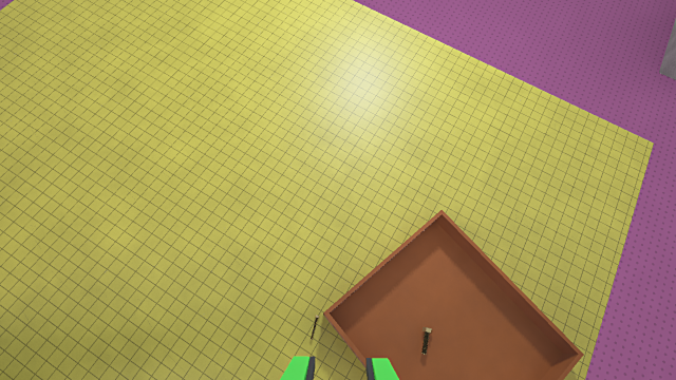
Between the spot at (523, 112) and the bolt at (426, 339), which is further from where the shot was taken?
the spot at (523, 112)

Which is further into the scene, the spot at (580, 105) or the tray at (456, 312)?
the spot at (580, 105)

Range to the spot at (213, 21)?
0.56 m

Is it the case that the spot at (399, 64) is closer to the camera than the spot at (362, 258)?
no

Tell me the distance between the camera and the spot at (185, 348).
0.39 m

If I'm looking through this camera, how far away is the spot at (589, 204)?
0.47 m

